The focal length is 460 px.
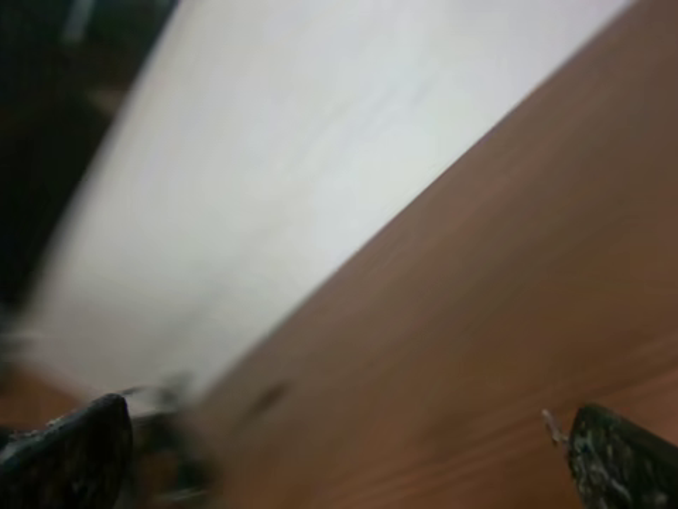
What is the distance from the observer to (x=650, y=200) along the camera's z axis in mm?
288

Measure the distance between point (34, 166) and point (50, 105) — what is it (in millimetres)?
120

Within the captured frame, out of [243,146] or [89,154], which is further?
[89,154]

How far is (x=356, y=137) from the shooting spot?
2.003ft

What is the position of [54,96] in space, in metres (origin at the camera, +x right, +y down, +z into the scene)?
(-0.396, -0.220, 0.648)

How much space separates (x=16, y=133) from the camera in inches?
27.38

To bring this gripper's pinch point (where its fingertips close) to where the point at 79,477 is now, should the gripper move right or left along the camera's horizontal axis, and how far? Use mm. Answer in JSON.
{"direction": "left", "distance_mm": 48}

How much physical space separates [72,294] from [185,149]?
432 mm

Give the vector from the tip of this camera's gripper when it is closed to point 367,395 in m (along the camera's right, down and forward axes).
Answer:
(0.026, 0.103, 0.353)

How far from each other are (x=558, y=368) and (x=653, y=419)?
0.07 metres

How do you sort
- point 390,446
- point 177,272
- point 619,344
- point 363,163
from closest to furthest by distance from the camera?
point 619,344
point 390,446
point 363,163
point 177,272

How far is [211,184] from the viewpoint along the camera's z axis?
0.69 m

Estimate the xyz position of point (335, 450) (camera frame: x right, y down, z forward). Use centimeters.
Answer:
(-0.3, 18.7, 43.9)

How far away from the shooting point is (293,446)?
52.0cm

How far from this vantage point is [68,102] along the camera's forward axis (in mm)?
650

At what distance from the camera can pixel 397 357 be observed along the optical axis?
44.0cm

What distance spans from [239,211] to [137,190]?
16.2 centimetres

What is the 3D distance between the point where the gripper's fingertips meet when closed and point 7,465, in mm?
58

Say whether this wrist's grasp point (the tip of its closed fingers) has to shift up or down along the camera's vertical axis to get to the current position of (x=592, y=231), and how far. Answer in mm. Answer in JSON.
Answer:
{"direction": "up", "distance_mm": 51}

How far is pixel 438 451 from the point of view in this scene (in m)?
0.32

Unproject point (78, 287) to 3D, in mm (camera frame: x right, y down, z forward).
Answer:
(-488, 62, 873)

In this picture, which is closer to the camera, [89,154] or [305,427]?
[305,427]

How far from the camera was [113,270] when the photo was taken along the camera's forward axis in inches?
32.78

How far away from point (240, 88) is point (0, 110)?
0.37m

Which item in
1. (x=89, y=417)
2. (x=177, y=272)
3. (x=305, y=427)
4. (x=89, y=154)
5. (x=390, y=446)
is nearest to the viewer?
(x=89, y=417)

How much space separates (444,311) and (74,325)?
830mm

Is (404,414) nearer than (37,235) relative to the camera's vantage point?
Yes
